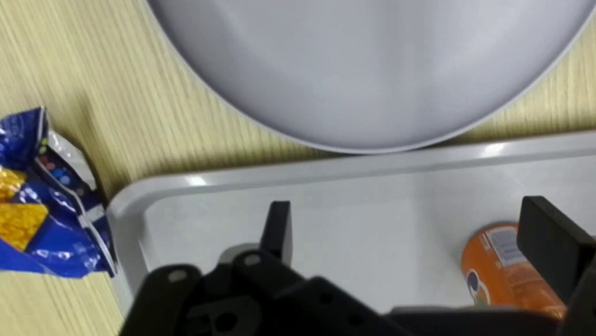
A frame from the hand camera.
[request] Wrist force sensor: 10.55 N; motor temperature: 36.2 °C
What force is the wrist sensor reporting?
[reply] The wrist force sensor reads 10.55 N.
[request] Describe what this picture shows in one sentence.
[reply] A black gripper is over a pale tray with an orange can in it, with a round grey plate and a shiny blue bag nearby on a light wood-grain surface.
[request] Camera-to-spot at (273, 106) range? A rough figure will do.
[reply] Approx. 27 centimetres
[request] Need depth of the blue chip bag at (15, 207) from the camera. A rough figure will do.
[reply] Approx. 26 centimetres
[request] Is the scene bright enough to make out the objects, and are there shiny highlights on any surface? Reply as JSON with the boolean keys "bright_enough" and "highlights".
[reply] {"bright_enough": true, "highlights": true}
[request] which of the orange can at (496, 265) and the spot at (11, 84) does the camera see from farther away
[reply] The spot at (11, 84)
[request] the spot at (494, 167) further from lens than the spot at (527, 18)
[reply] Yes
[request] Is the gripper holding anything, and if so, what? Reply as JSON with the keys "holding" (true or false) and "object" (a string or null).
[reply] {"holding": false, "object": null}
